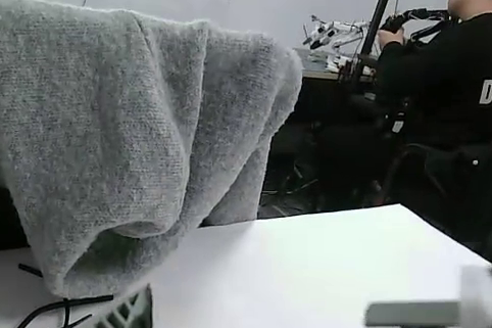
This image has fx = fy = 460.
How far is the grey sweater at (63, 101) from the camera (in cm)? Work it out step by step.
Actual size ≈ 20.0 cm
Edges: (36, 260), (80, 7)
Size in the image = √((80 - 36)² + (260 - 7)²) = 257 px
Distance = focal length × actual size / size in the image = 460 × 20.0 / 257 = 35.8 cm
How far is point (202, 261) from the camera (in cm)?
52.9
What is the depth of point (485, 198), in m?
1.395
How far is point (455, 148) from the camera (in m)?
1.547
